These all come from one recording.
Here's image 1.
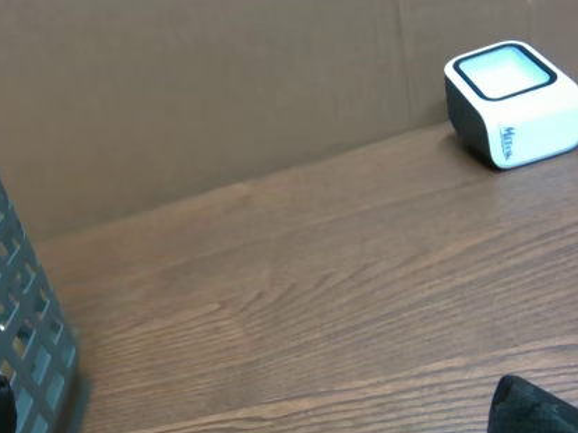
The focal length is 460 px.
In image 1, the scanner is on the right.
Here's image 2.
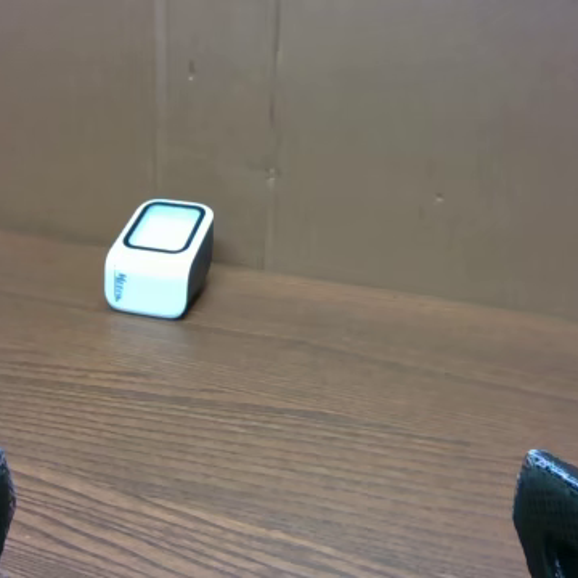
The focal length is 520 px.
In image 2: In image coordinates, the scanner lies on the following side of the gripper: left.
